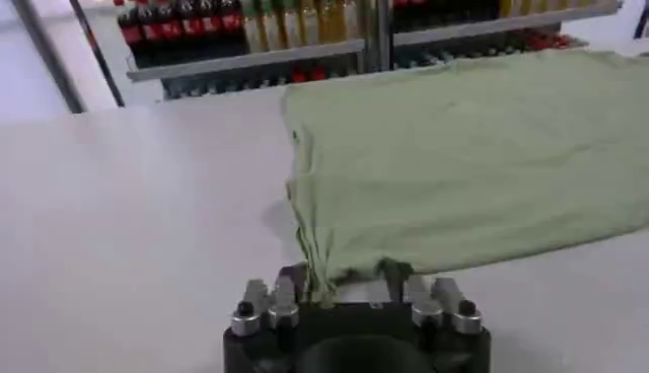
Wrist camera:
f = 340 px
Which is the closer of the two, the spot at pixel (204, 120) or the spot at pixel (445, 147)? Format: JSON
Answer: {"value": "spot at pixel (445, 147)"}
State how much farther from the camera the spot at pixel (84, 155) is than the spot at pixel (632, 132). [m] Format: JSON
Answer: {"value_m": 0.105}
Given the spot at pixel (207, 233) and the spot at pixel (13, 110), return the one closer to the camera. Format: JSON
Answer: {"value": "spot at pixel (207, 233)"}
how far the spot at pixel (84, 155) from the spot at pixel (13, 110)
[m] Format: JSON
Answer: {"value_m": 2.029}
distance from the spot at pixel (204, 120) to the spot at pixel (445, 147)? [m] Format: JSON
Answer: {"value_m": 0.359}
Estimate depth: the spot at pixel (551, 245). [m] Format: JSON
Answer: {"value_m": 0.241}
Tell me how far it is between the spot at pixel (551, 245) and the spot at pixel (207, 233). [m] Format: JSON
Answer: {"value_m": 0.272}
